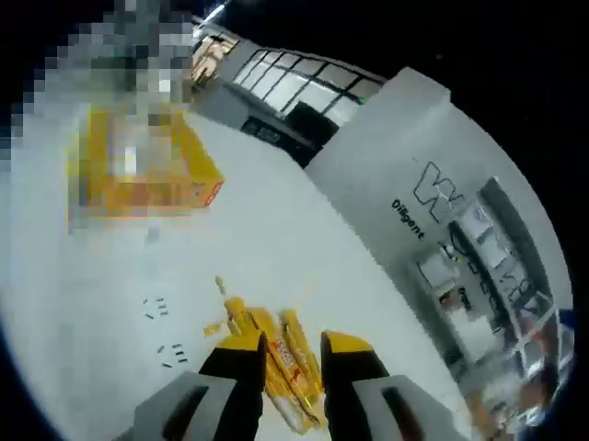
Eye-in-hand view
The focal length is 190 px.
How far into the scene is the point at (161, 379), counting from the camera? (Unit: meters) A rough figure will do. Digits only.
0.09

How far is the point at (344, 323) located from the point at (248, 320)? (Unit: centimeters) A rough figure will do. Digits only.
17

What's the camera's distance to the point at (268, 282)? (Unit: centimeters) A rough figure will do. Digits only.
26

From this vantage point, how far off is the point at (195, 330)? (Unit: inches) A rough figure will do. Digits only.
6

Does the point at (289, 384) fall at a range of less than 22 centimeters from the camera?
yes

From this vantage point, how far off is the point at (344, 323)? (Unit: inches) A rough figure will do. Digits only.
12

